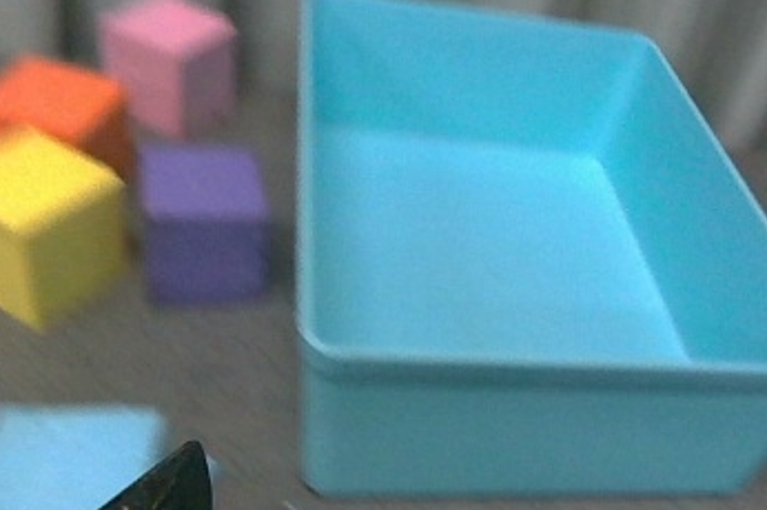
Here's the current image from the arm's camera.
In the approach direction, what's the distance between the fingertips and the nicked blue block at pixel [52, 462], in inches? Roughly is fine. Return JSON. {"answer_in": 6}
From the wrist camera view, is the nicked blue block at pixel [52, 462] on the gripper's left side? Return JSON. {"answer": true}
